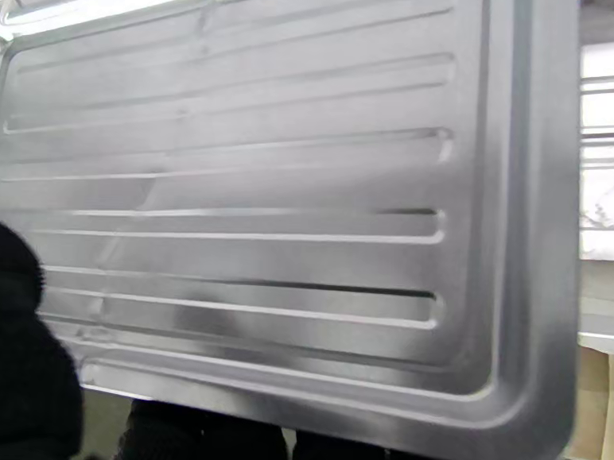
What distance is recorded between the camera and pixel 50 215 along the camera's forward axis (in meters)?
0.144

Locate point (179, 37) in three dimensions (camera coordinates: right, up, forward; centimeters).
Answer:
(-4.6, 6.8, 15.5)

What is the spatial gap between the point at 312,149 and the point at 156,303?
0.063 metres

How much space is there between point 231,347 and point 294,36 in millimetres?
92

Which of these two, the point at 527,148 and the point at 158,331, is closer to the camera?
the point at 527,148

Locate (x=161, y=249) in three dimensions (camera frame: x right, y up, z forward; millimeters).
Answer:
(-44, -6, 128)

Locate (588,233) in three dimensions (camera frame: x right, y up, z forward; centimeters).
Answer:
(17.6, -0.4, 30.5)

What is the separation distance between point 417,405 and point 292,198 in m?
0.058

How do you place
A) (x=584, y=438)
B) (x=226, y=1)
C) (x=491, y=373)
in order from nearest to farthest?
1. (x=491, y=373)
2. (x=226, y=1)
3. (x=584, y=438)

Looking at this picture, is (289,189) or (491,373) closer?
(491,373)

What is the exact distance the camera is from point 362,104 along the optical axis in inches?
4.67

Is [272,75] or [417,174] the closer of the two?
[417,174]

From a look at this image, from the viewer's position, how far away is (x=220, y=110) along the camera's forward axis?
0.135 meters

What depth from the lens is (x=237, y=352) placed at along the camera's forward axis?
0.358 ft

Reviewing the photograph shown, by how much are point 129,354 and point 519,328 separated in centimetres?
10.0

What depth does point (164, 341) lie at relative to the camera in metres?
0.119

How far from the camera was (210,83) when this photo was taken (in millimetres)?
142

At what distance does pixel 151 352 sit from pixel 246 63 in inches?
3.65

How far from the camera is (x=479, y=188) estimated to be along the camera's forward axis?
102 mm

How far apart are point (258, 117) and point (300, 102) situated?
0.043 feet

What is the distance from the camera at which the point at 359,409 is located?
0.310 ft

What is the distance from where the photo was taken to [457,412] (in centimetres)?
8.9

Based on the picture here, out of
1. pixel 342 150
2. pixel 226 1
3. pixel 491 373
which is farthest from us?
pixel 226 1
